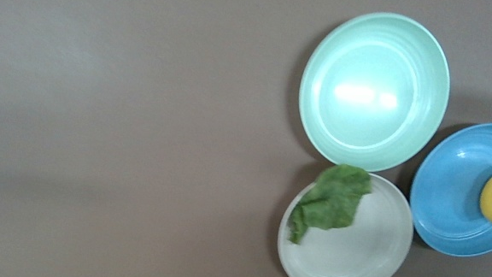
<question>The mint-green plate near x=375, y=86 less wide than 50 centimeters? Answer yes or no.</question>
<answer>yes</answer>
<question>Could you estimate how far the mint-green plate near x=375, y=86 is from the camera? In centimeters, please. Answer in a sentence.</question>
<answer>The z-distance from the camera to the mint-green plate near x=375, y=86 is 44.3 centimeters.</answer>
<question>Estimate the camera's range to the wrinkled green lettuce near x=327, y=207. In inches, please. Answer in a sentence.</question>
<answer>The distance from the camera to the wrinkled green lettuce near x=327, y=207 is 18.3 inches.</answer>
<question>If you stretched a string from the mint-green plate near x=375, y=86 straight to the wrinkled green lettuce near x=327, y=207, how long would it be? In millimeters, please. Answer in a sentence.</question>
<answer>The real-world distance between the mint-green plate near x=375, y=86 and the wrinkled green lettuce near x=327, y=207 is approximately 175 millimeters.</answer>
